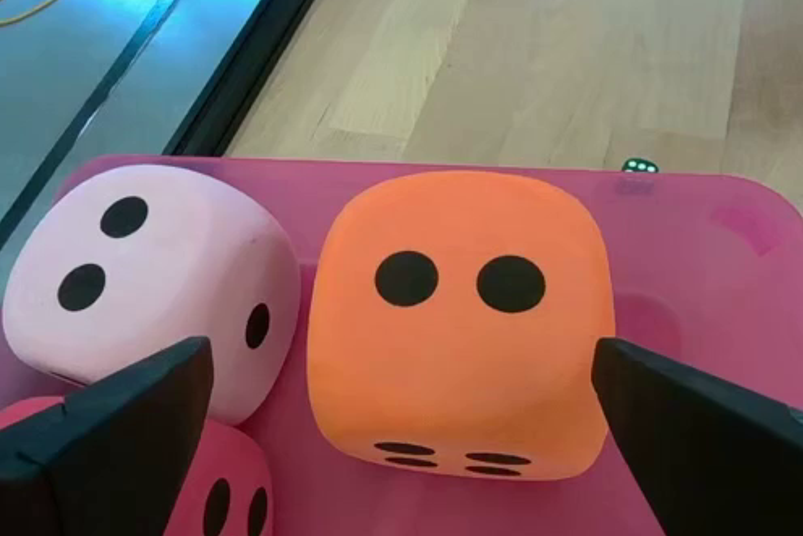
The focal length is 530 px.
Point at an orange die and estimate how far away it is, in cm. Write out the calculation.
Position in the image: (463, 298)
Edge pixels: (312, 311), (612, 334)
Apparent size = sqrt((612 - 312)**2 + (334 - 311)**2) = 301 px
True size ~ 7.7 cm
Depth = focal length * true size / apparent size = 530 * 7.7 / 301 = 13.6 cm
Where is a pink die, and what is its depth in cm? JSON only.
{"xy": [157, 261], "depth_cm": 16.6}
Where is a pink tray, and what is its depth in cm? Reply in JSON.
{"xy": [716, 287], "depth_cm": 19.4}
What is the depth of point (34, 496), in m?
0.058
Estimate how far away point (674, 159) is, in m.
0.250
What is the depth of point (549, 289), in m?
0.134
